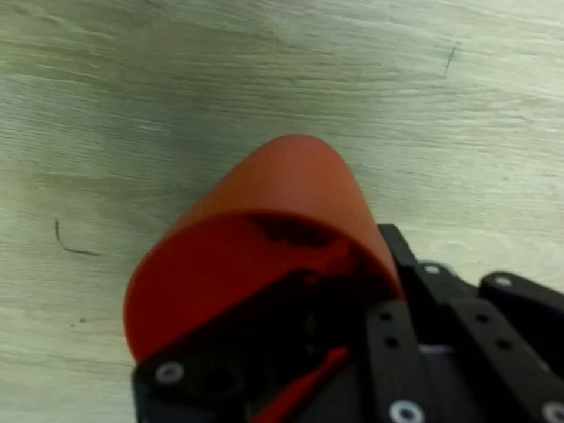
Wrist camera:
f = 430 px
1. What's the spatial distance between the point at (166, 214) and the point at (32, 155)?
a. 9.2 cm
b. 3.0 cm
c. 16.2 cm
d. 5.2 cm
a
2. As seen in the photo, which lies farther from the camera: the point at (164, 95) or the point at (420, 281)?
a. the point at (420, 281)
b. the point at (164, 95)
b
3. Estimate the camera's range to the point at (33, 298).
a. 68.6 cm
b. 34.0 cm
b
